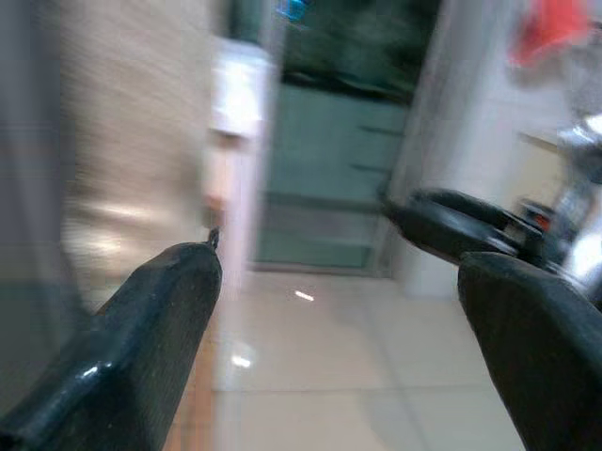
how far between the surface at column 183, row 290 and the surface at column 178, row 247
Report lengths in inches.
0.7 inches
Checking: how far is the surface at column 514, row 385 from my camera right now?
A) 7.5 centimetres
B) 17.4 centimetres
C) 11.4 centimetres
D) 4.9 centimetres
A) 7.5 centimetres
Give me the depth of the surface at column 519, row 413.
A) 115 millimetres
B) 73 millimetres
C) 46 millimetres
B) 73 millimetres
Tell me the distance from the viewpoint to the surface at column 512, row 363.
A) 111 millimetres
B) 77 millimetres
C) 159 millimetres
B) 77 millimetres
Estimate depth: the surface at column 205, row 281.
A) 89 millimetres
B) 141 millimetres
A) 89 millimetres
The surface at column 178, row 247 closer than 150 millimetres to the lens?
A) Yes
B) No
A) Yes
